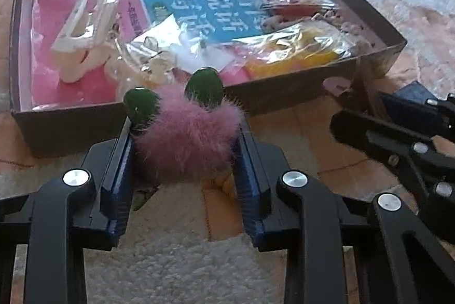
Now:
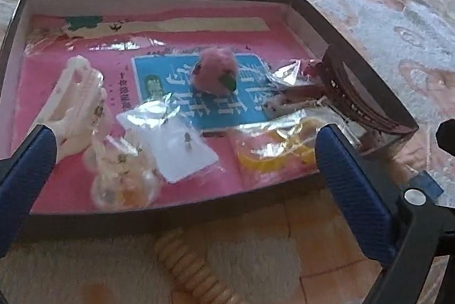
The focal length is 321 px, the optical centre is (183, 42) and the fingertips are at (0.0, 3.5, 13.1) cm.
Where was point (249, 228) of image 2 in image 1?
[266, 126]
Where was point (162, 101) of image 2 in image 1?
[171, 21]
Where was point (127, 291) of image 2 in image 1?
[160, 190]
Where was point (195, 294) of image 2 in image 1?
[225, 189]
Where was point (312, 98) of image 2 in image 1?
[307, 16]
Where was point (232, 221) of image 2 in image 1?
[251, 119]
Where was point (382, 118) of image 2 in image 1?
[373, 33]
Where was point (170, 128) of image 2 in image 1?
[185, 38]
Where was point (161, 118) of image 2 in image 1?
[175, 32]
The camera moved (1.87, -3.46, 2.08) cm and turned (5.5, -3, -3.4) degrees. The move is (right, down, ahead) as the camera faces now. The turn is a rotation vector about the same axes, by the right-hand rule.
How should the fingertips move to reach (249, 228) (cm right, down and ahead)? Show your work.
Match in image 1: (266, 126)
Lens distortion: too large to triangulate
Depth ≈ 16.3 cm
Right of the camera ≈ 3.9 cm
Down from the camera ≈ 11.0 cm
Offset = (right, down, depth) - fingertips = (3.9, 11.0, 16.3) - (0.0, 3.5, 13.1) = (3.9, 7.5, 3.2) cm
Is that point where the fingertips would close? no
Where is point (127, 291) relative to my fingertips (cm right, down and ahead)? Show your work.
Match in image 1: (160, 190)
Lens distortion: too large to triangulate
Depth ≈ 12.1 cm
Right of the camera ≈ -2.7 cm
Down from the camera ≈ 12.3 cm
Offset = (right, down, depth) - fingertips = (-2.7, 12.3, 12.1) - (0.0, 3.5, 13.1) = (-2.7, 8.8, -1.0) cm
Is that point where the fingertips would close? no
